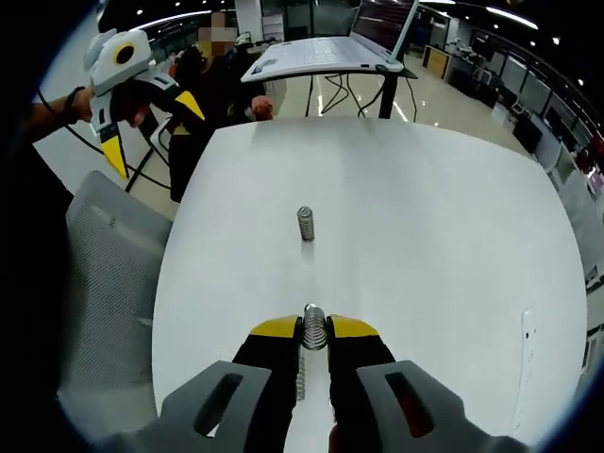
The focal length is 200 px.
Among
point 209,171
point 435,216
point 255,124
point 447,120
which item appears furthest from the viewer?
point 447,120

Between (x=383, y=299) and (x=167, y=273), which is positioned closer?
(x=383, y=299)

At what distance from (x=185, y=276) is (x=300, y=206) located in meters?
0.186

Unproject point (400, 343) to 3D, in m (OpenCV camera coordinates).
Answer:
(0.099, 0.123, 0.178)

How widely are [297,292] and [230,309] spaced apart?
0.082m

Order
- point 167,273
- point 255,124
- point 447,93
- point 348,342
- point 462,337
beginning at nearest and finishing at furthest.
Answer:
point 348,342, point 462,337, point 167,273, point 255,124, point 447,93

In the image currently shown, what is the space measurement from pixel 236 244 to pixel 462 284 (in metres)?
0.306

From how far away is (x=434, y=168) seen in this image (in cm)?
30.0

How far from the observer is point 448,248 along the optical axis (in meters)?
0.227

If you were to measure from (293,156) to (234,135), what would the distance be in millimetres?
161

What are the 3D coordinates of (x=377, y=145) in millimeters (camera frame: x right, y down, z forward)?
(125, -155, 328)

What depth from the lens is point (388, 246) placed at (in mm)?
234

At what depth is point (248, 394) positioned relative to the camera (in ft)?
0.141

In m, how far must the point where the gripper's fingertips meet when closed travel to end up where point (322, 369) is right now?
0.095

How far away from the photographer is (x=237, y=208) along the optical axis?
27.4cm

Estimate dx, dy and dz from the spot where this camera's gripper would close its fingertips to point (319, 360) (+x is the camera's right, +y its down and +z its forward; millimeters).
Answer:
(6, 73, 51)

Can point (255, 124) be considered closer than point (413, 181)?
No

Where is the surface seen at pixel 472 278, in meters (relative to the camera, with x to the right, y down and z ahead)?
(0.224, 0.067, 0.203)

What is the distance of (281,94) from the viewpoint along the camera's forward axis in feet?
6.031

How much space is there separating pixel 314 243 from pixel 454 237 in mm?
203

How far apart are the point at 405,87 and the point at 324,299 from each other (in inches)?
133.91

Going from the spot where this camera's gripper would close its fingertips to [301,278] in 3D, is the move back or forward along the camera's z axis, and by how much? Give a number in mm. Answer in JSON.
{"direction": "forward", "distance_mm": 96}

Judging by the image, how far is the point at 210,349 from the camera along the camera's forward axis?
0.595 ft

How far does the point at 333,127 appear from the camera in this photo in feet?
1.176

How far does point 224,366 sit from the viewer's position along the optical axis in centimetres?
5.5

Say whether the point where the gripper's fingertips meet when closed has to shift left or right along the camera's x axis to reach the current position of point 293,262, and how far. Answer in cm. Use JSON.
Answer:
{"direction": "left", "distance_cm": 2.3}

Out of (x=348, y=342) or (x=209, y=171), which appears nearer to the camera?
(x=348, y=342)
